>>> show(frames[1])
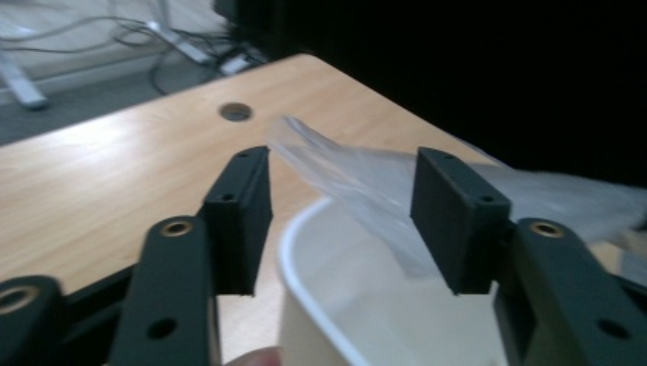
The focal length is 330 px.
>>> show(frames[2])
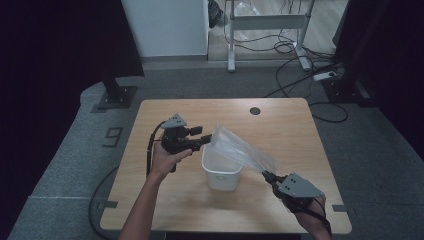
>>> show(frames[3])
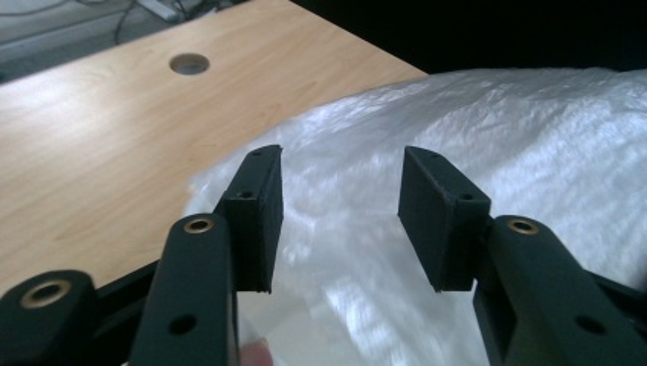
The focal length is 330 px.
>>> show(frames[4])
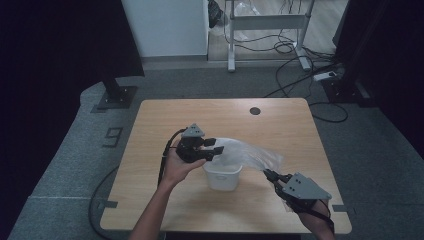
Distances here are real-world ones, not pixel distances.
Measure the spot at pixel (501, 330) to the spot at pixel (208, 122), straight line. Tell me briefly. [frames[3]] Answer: It's about 0.351 metres.
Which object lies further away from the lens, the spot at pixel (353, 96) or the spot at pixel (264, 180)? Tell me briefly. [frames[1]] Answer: Farther: the spot at pixel (353, 96)
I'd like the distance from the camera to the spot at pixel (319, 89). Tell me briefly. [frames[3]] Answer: Roughly 0.433 metres from the viewpoint.
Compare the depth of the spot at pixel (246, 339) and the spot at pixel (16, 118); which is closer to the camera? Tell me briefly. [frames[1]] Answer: Pretty sure it's the spot at pixel (246, 339).
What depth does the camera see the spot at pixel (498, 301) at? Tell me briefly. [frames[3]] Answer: 0.070 metres or so.
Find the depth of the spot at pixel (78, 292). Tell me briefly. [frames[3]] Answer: About 0.057 metres from the camera.
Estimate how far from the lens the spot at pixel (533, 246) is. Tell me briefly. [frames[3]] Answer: 0.067 metres, roughly.
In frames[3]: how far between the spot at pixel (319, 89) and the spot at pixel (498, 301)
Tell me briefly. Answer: About 0.393 metres, straight-line.
